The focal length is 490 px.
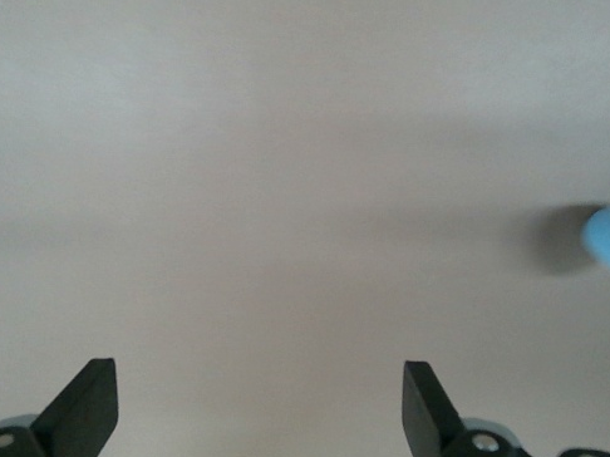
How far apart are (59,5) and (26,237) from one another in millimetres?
243

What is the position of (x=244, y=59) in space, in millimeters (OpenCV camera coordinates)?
(-61, -169, 477)

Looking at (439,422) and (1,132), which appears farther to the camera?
(1,132)

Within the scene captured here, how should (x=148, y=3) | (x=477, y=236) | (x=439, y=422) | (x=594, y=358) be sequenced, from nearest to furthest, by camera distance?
(x=439, y=422) → (x=148, y=3) → (x=477, y=236) → (x=594, y=358)

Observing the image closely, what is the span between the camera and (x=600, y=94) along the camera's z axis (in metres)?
0.50

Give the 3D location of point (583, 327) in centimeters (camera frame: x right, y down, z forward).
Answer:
(31.3, 11.1, 56.0)

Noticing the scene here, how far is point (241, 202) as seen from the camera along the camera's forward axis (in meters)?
0.51

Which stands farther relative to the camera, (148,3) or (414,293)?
(414,293)

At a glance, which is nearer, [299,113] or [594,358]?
[299,113]

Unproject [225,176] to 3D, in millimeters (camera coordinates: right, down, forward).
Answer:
(-83, -55, 505)

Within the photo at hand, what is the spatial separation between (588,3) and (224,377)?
1.797 ft

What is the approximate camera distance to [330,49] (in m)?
0.48

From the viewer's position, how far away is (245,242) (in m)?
0.52

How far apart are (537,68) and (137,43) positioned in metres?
0.40

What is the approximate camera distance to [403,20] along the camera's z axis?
1.555ft

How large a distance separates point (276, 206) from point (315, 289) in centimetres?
10.2

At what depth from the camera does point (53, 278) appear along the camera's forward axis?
1.720 ft

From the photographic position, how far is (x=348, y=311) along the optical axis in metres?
0.55

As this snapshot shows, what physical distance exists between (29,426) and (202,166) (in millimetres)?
403

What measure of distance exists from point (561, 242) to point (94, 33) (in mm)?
535

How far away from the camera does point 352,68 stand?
1.585 feet

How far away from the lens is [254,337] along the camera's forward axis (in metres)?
0.55

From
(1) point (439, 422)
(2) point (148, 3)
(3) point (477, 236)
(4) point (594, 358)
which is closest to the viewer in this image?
(1) point (439, 422)
